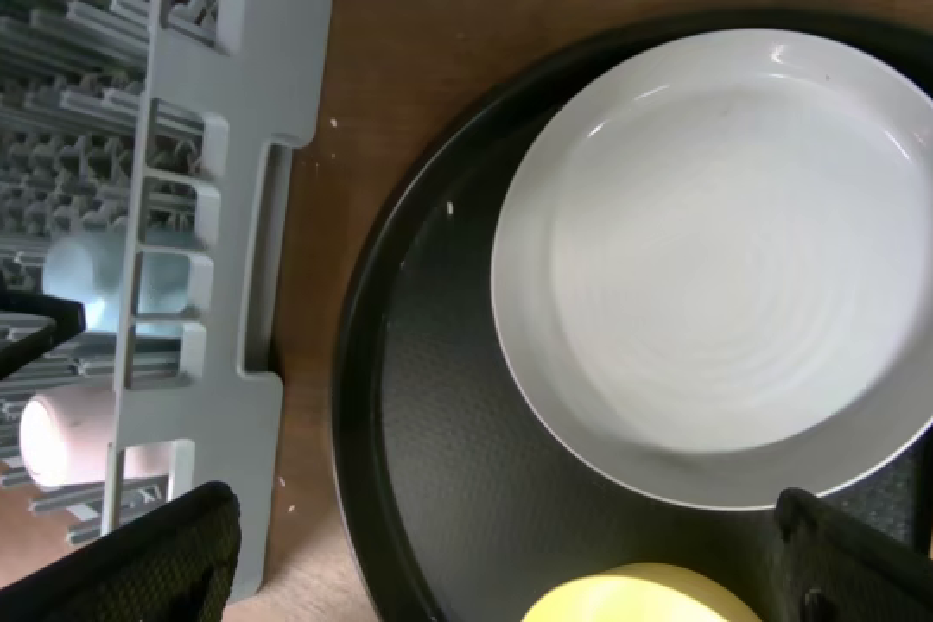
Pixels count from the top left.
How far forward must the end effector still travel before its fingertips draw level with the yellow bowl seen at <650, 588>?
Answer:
76 millimetres
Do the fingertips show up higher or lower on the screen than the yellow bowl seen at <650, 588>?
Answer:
higher
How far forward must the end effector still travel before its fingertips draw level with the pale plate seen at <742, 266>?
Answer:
147 millimetres
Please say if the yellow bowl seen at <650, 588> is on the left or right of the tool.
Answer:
right
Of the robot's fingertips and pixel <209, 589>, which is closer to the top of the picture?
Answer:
the robot's fingertips
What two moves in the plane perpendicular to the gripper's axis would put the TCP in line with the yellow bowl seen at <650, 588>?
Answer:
right: 56 millimetres, then down: 111 millimetres
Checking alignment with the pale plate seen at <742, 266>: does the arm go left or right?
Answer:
right
